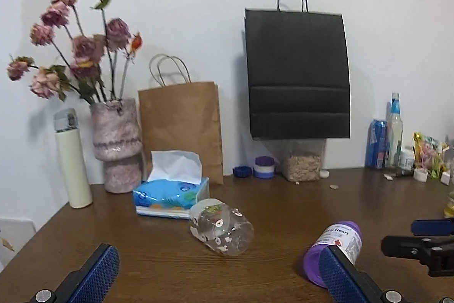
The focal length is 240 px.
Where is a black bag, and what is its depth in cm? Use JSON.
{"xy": [297, 53], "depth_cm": 47.0}
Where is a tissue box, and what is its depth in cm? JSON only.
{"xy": [158, 198], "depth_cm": 43.8}
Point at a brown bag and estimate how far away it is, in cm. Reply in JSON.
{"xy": [180, 117], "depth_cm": 57.5}
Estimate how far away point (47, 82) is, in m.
0.385
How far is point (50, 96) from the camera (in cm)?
41.0
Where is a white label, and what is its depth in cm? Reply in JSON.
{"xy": [339, 235], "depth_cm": 26.1}
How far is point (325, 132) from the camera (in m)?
0.524
